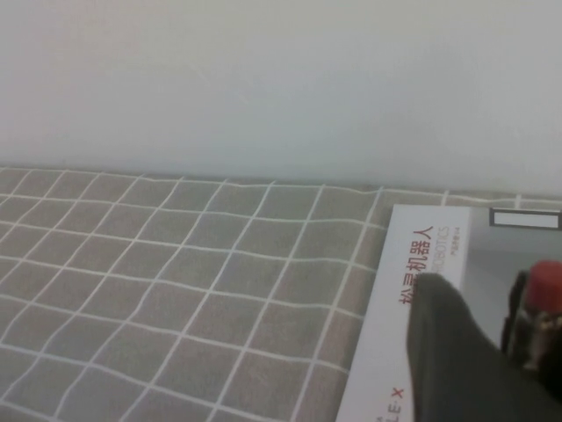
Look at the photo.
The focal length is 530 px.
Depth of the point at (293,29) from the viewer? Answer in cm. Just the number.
36.6
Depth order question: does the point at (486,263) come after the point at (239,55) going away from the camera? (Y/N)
N
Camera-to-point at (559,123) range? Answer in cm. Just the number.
34.6
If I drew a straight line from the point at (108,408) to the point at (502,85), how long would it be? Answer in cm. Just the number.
32.0
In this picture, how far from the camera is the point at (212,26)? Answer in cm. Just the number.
38.9
